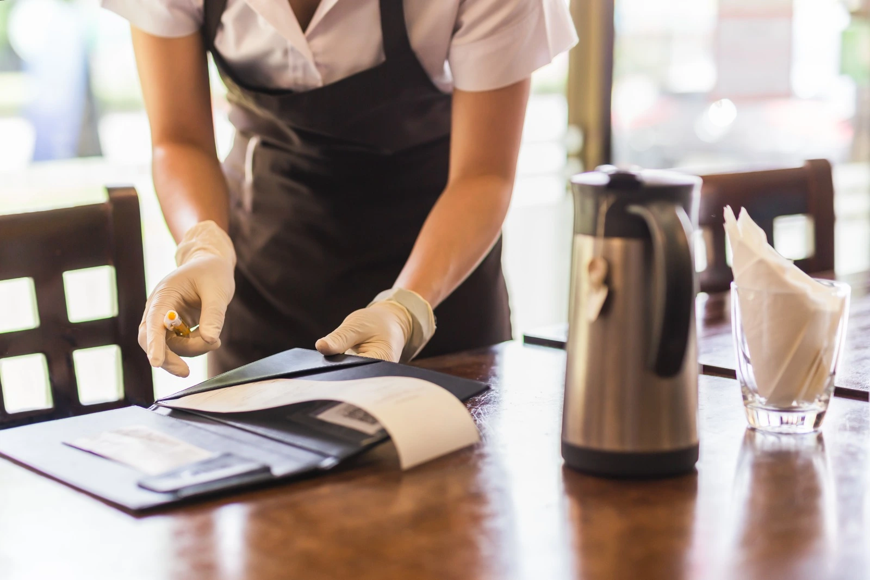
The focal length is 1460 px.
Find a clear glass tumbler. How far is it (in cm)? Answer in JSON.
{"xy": [788, 353], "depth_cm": 116.4}
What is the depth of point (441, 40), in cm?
170.5
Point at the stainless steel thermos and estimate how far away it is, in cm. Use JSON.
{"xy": [633, 326], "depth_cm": 106.4}
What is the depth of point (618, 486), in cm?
107.8
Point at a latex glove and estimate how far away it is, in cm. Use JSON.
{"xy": [191, 298], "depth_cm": 147.8}
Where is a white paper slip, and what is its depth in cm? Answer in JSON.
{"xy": [378, 397], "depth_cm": 113.3}
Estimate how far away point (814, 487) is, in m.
1.080
